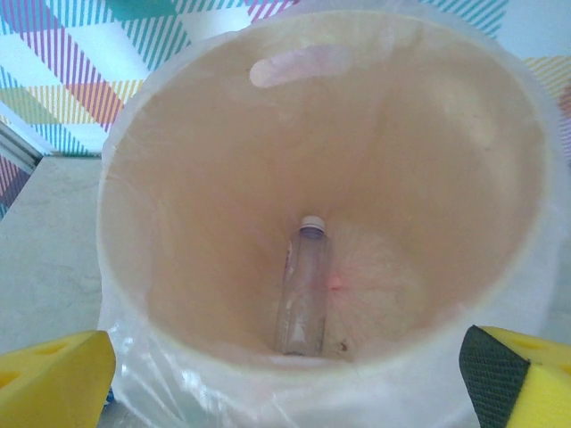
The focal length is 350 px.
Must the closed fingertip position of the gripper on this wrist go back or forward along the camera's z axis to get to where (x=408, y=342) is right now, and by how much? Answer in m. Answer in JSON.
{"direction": "forward", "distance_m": 0.048}

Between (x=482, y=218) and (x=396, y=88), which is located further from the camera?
(x=396, y=88)

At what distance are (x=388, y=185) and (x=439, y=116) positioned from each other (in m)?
0.132

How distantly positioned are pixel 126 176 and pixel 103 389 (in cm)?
17.8

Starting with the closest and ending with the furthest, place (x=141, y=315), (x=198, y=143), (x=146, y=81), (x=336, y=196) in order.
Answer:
(x=141, y=315)
(x=146, y=81)
(x=198, y=143)
(x=336, y=196)

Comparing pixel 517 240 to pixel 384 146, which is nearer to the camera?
pixel 517 240

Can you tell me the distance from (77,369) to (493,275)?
6.13 inches

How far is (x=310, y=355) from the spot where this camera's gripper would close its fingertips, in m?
0.343

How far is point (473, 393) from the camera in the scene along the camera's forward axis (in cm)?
8.9

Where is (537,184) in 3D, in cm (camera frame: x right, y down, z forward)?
(12.1, -1.5, 16.4)

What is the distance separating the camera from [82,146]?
0.711 metres

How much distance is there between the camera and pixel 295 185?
426mm

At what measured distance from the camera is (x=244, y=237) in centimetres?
41.0

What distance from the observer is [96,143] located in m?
0.691

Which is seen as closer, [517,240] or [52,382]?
[52,382]

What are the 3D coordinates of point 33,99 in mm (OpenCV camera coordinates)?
(-436, -204, 610)

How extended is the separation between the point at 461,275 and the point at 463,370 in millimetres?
212

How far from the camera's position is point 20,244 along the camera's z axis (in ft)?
2.078

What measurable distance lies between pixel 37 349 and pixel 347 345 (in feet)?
1.279

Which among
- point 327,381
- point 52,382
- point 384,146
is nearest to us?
point 52,382

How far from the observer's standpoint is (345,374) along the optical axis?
0.140 meters

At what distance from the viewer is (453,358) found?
0.450 feet

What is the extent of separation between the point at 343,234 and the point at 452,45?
1.000ft

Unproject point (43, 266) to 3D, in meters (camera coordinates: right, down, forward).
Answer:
(-0.408, 0.087, 0.596)

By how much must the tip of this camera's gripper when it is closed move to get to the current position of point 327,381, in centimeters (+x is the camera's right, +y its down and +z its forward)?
(1.7, 3.2, 4.7)

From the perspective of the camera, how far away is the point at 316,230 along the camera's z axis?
18.61 inches

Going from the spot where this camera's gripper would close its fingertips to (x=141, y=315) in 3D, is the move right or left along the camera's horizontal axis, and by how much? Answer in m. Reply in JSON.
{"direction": "left", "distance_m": 0.071}
